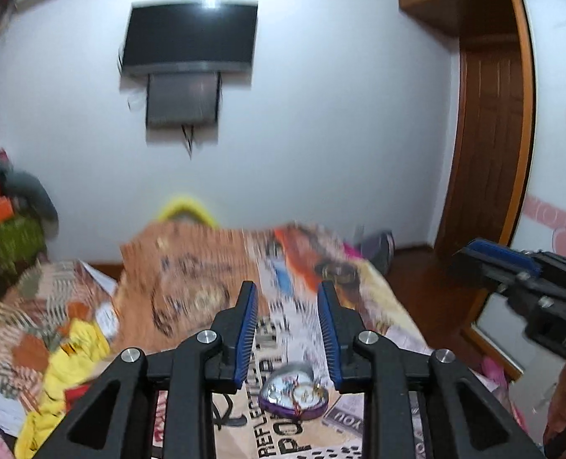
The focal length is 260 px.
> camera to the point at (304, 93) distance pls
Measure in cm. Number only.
137.6
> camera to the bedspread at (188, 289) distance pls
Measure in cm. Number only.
63.4
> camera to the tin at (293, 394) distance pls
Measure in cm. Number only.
32.0
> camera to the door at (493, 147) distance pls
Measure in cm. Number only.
136.4
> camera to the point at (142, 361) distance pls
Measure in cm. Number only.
6.4
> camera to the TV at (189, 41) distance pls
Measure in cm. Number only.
101.2
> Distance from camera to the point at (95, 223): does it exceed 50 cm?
Yes
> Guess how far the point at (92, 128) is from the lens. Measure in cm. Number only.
107.8
